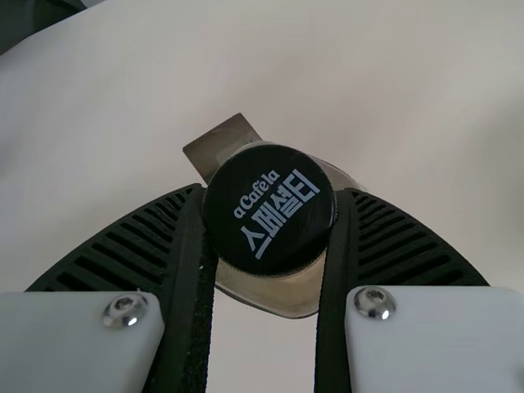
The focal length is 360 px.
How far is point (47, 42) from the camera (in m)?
0.361
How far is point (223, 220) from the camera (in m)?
0.104
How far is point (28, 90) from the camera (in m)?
0.339
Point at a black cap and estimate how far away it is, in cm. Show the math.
Pixel: (269, 212)
Edges: (203, 209), (335, 209)
Apparent size = 335 − 203 = 132 px
True size ≈ 3.8 cm
Distance = focal length × true size ÷ apparent size = 360 × 3.8 ÷ 132 = 10.4 cm
